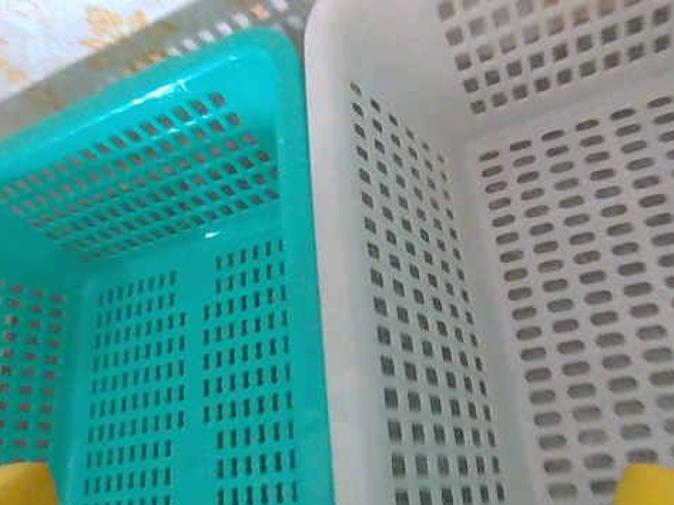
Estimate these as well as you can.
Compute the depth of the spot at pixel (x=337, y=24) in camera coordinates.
Approximately 22.9 centimeters.
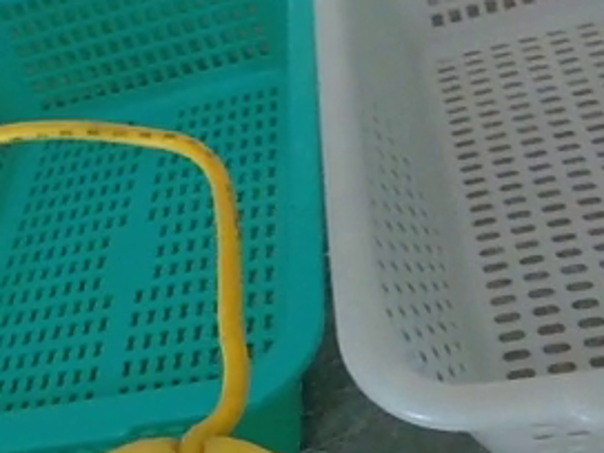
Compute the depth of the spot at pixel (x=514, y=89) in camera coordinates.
Approximately 48.2 centimeters.
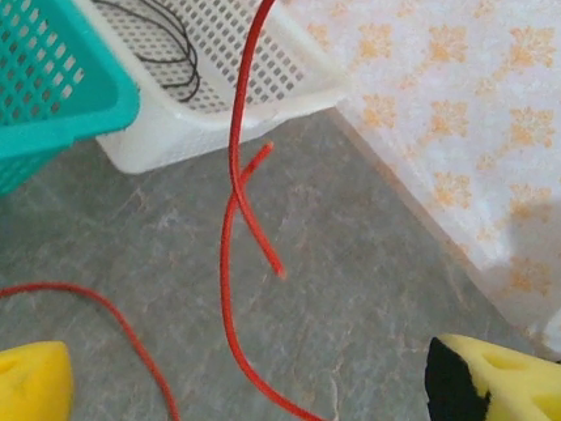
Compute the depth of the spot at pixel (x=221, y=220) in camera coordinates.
Approximately 43.1 centimeters.
